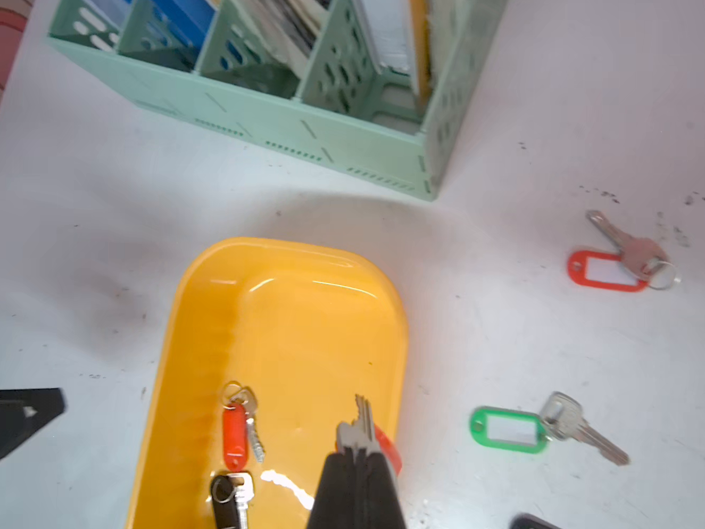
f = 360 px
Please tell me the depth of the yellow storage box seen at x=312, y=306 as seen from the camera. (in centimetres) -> About 28.7 cm
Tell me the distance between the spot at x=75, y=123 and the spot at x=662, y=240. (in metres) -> About 0.552 m
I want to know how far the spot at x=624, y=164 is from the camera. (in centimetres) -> About 23.9 cm
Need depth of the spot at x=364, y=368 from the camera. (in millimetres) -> About 268 mm
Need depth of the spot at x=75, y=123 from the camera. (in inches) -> About 16.0 in
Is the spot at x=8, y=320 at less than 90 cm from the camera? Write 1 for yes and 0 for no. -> 1
